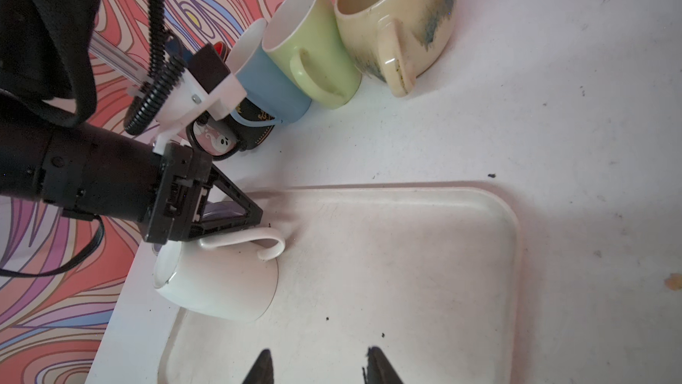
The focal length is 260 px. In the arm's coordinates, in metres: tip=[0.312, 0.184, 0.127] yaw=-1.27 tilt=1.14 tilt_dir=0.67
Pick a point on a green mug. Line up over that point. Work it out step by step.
Green mug: pixel (312, 59)
Spot straight below the gripper: (415, 368)
Error right in the picture ~ -0.022 m
Error up in the picture ~ 0.255 m
Picture right, in the arm's axes = (cos(yaw), sin(yaw)) = (cos(-1.27), sin(-1.27)) = (0.296, -0.955)
Picture up, in the arm's axes = (-sin(yaw), cos(yaw)) = (0.955, 0.296)
Move = error right * picture right + error up * picture up = -0.022 * (0.296, -0.955) + 0.255 * (0.955, 0.296) = (0.237, 0.096) m
Goal = tip + move = (0.312, 0.184) + (0.237, 0.096) = (0.549, 0.280) m
Distance to move = sqrt(0.237**2 + 0.096**2) = 0.256 m
Lined up already (within 0.02 m)? 0.256 >= 0.02, so no
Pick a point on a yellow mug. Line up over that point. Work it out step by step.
Yellow mug: pixel (396, 30)
Spot straight below the gripper: (415, 368)
Error right in the picture ~ 0.056 m (as if seen from straight overhead; perspective puts the point's pixel left of the landing spot)
Error up in the picture ~ 0.209 m
Picture right, in the arm's axes = (cos(yaw), sin(yaw)) = (cos(-1.27), sin(-1.27)) = (0.296, -0.955)
Picture up, in the arm's axes = (-sin(yaw), cos(yaw)) = (0.955, 0.296)
Move = error right * picture right + error up * picture up = 0.056 * (0.296, -0.955) + 0.209 * (0.955, 0.296) = (0.216, 0.008) m
Goal = tip + move = (0.312, 0.184) + (0.216, 0.008) = (0.528, 0.192) m
Distance to move = sqrt(0.216**2 + 0.008**2) = 0.216 m
Lined up already (within 0.02 m)? 0.216 >= 0.02, so no
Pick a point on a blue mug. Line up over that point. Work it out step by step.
Blue mug: pixel (273, 91)
Spot straight below the gripper: (415, 368)
Error right in the picture ~ -0.098 m
Error up in the picture ~ 0.291 m
Picture right, in the arm's axes = (cos(yaw), sin(yaw)) = (cos(-1.27), sin(-1.27)) = (0.296, -0.955)
Picture up, in the arm's axes = (-sin(yaw), cos(yaw)) = (0.955, 0.296)
Move = error right * picture right + error up * picture up = -0.098 * (0.296, -0.955) + 0.291 * (0.955, 0.296) = (0.249, 0.180) m
Goal = tip + move = (0.312, 0.184) + (0.249, 0.180) = (0.561, 0.364) m
Distance to move = sqrt(0.249**2 + 0.180**2) = 0.307 m
Lined up already (within 0.02 m)? 0.307 >= 0.02, so no
